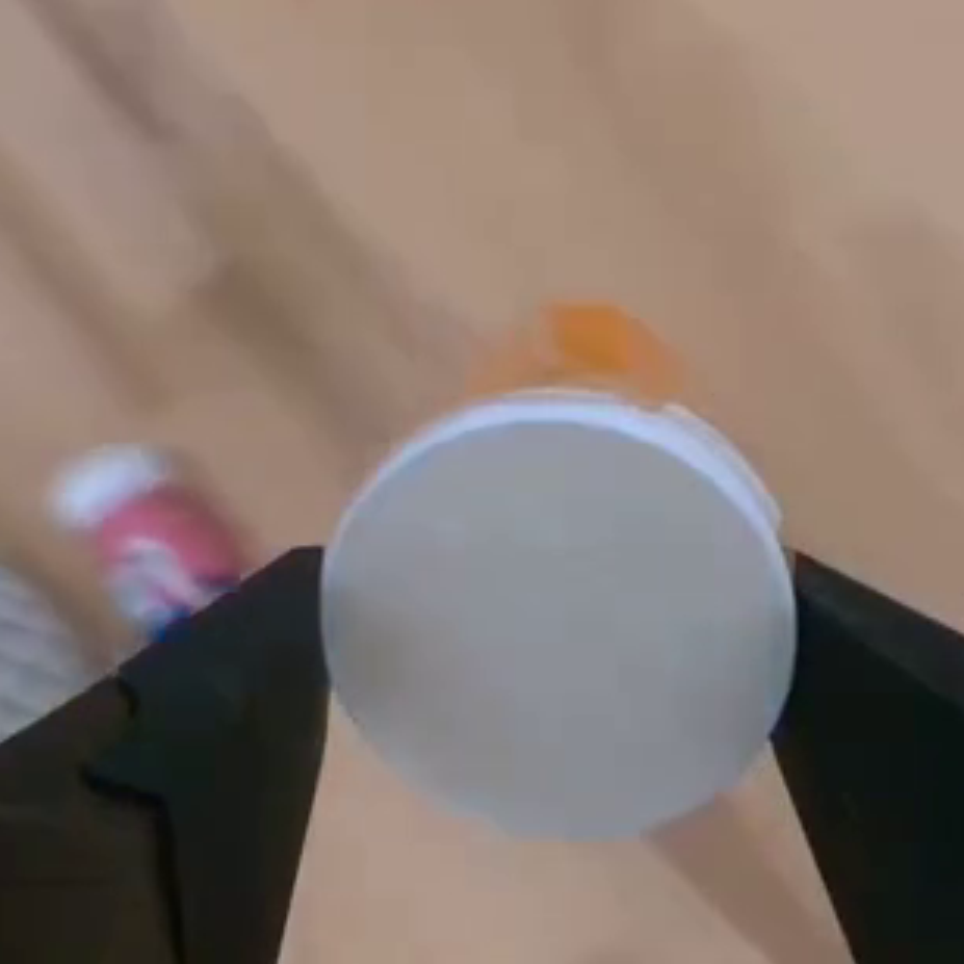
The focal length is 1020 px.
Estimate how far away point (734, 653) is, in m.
0.09
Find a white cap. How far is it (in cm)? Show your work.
Location: (559, 613)
Edges: (558, 391), (558, 834)
Apparent size = 834 - 391 = 443 px
Physical size ≈ 4.4 cm
Depth = focal length · physical size / apparent size = 1020 · 4.4 / 443 = 10.1 cm
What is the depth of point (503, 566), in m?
0.10
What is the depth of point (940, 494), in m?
0.19
